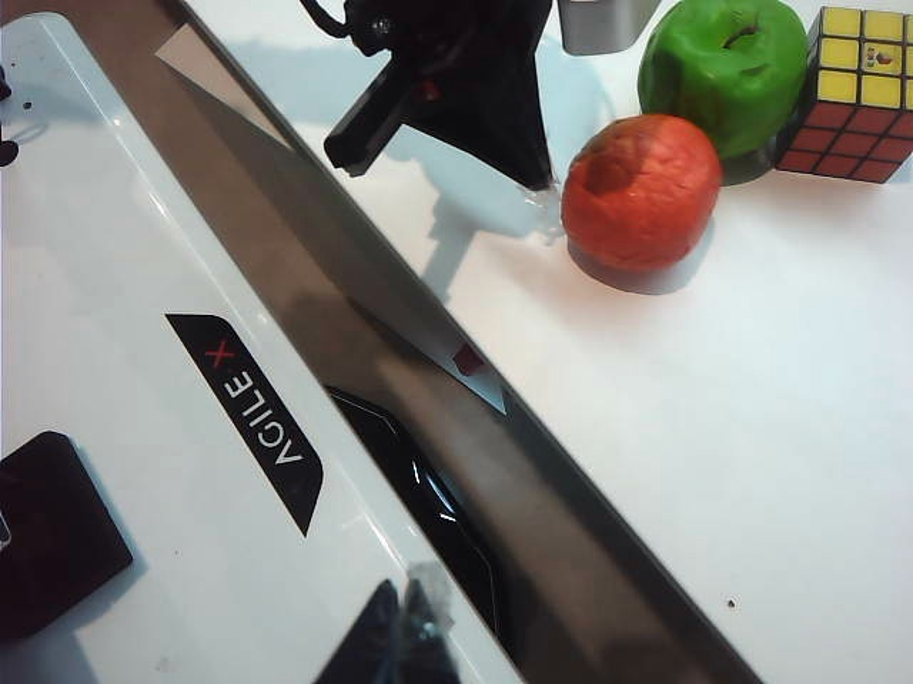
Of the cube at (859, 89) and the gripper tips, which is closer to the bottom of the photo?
the gripper tips

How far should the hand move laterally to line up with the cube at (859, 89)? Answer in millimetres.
186 millimetres right

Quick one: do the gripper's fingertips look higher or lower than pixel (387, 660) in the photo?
higher

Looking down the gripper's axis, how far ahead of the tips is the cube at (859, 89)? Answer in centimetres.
25.9 centimetres

